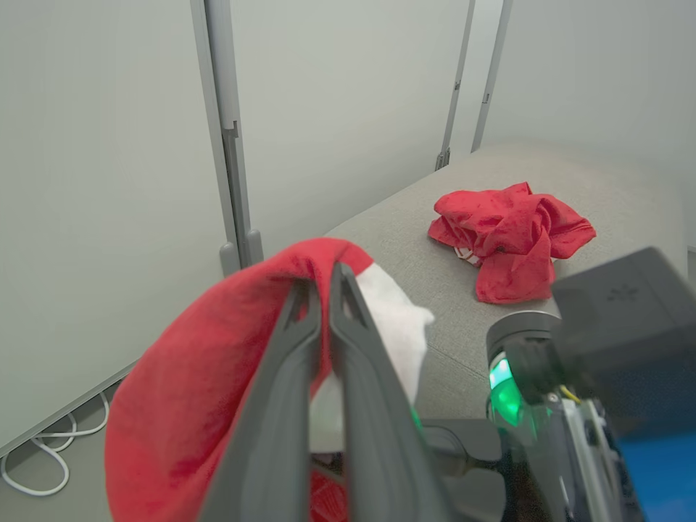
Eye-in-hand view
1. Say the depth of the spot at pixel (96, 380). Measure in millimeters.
approx. 666 mm
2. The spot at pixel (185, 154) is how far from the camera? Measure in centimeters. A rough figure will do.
approx. 65 cm
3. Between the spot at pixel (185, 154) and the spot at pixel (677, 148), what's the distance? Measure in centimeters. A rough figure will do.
approx. 142 cm
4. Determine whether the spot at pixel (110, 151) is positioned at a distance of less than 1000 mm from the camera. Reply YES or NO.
YES
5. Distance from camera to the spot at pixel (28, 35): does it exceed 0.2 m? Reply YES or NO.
YES
